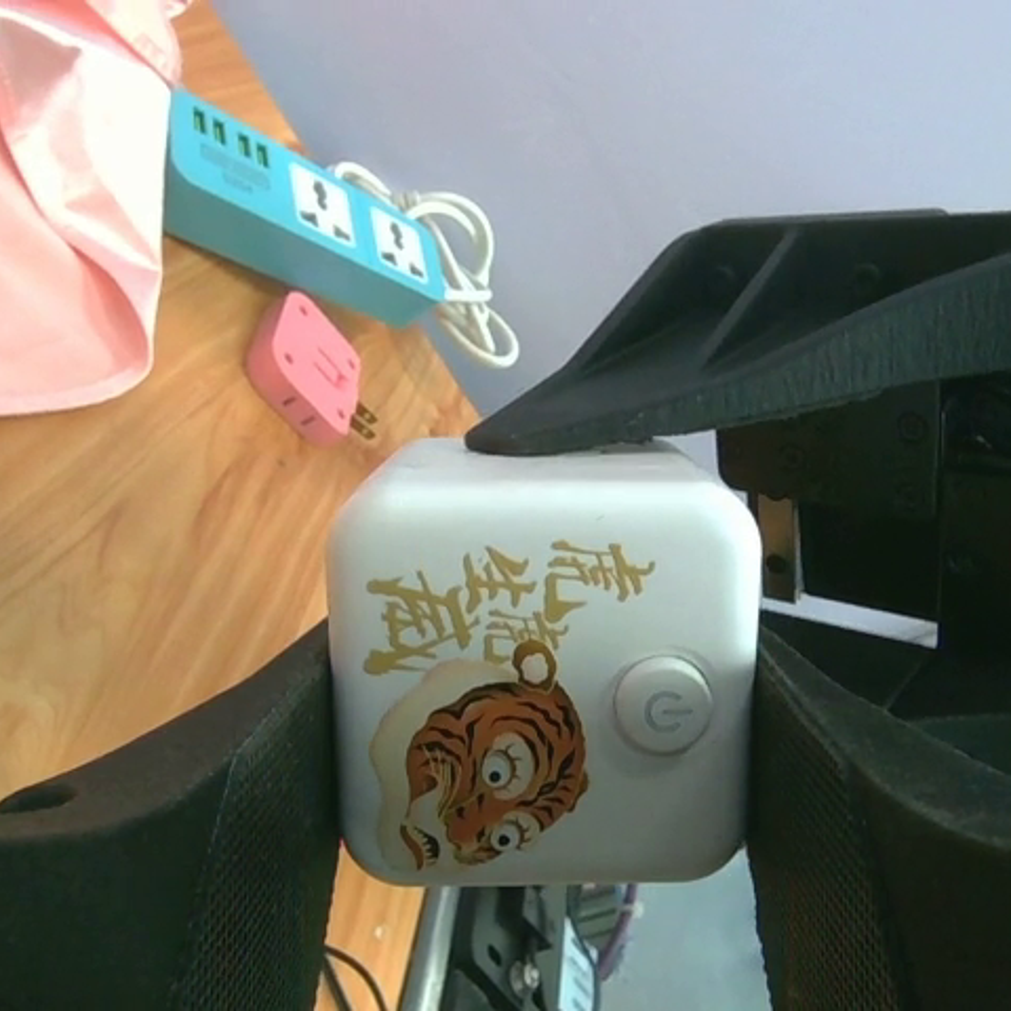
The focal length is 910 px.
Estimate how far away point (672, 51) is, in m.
0.551
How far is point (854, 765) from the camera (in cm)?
7.9
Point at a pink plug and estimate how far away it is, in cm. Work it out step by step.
Location: (304, 357)
Edges: (262, 321), (351, 418)
Span in pixels = sqrt((351 - 262)^2 + (418 - 321)^2) = 132 px
Real span: about 5.9 cm
Depth = focal length * real span / span in pixels = 910 * 5.9 / 132 = 40.7 cm
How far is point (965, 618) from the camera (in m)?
0.183
